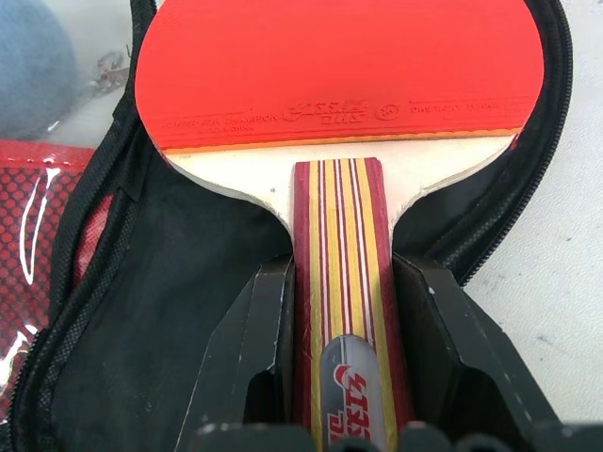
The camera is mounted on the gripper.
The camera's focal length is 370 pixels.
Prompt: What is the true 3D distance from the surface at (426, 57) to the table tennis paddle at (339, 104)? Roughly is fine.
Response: 3 cm

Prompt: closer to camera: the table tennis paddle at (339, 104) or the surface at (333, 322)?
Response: The surface at (333, 322)

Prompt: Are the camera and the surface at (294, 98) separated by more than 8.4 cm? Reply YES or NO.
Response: YES

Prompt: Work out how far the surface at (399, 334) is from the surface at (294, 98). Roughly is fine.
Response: 8 cm

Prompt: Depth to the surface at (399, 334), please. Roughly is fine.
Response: 8 cm

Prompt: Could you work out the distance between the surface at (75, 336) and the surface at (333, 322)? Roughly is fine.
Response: 10 cm

